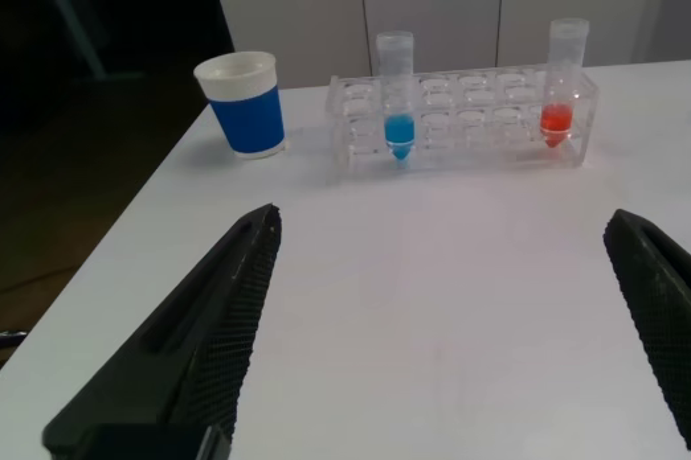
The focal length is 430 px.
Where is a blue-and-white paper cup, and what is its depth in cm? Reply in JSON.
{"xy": [238, 78], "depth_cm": 39.4}
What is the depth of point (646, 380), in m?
0.239
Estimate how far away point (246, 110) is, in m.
0.419
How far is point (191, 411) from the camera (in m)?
0.070
